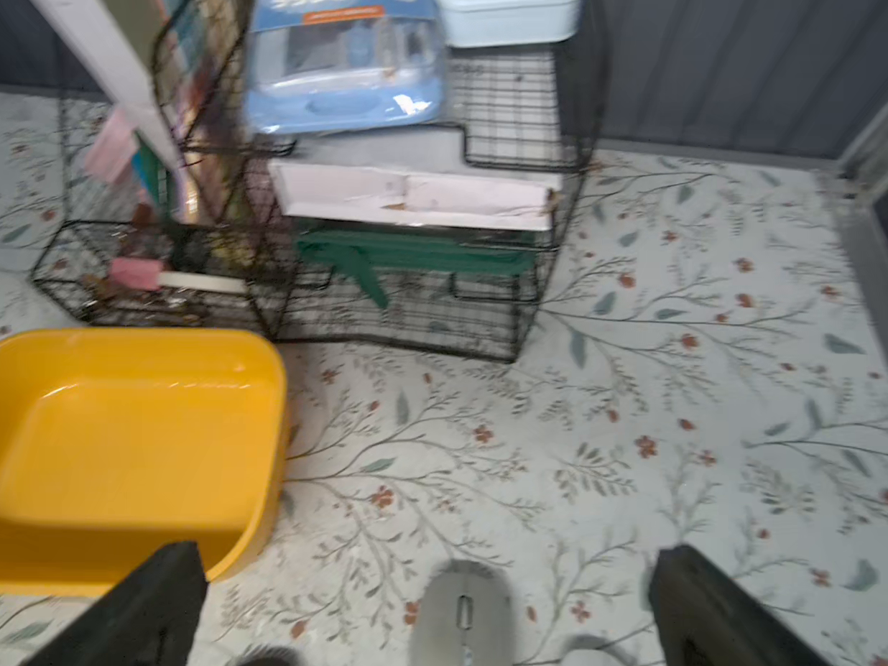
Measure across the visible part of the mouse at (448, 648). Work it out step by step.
True span ~ 6.5 cm
Edge pixels: (410, 647), (512, 650)
Span in the image = sqrt((512 - 410)**2 + (650 - 647)**2) = 102 px
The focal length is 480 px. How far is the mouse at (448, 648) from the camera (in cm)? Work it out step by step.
Distance from the camera = focal length * true span / span in the image = 480 * 6.5 / 102 = 30.6 cm
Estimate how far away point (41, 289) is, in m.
0.474
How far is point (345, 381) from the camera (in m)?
0.419
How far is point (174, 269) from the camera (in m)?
0.428
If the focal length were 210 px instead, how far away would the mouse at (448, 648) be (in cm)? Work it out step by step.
Distance from the camera = focal length * true span / span in the image = 210 * 6.5 / 102 = 13.4 cm
